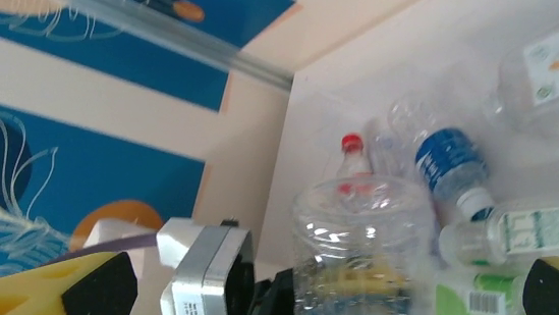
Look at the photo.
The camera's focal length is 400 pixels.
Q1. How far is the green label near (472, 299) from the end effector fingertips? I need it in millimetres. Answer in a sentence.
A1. Right now, the green label near (472, 299) is 272 mm from the gripper tips.

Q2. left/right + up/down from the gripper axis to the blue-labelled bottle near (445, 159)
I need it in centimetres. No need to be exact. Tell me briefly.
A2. Move 11 cm to the right and 13 cm down.

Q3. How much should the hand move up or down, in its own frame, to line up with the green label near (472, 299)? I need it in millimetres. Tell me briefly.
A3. Move the gripper 190 mm down.

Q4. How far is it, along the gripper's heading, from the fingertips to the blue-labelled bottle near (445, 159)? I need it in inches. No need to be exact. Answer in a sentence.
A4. Ignoring sideways offset, the blue-labelled bottle near (445, 159) is ahead of the fingertips along the tool axis by 10 in.

